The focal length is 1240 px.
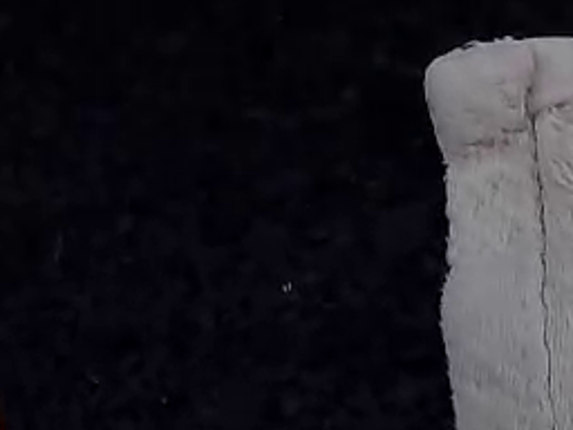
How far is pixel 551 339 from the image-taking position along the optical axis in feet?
0.459

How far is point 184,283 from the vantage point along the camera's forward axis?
147 millimetres

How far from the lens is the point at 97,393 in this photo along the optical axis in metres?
0.142

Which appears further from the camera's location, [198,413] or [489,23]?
[489,23]

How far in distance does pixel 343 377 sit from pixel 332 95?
0.125 feet

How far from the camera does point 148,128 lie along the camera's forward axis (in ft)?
0.518

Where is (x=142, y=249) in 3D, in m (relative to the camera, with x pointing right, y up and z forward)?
(-0.018, -0.004, 0.150)

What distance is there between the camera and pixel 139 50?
0.537ft

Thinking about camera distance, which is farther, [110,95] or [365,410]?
[110,95]

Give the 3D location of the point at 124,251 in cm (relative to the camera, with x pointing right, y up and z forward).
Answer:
(-2.0, -0.5, 15.0)

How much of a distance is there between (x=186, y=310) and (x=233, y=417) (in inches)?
0.58

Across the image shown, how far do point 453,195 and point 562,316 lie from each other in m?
0.020

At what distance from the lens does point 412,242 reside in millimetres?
147

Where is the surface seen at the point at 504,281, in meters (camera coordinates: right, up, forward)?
(0.026, -0.008, 0.144)

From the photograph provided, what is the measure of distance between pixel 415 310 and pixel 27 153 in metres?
0.055

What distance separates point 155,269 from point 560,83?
0.186 feet

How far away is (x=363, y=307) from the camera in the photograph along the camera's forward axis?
0.472 feet

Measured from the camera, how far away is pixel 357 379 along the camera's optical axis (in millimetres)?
140

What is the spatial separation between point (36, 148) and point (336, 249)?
43 millimetres

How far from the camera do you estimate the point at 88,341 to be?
14.5 cm
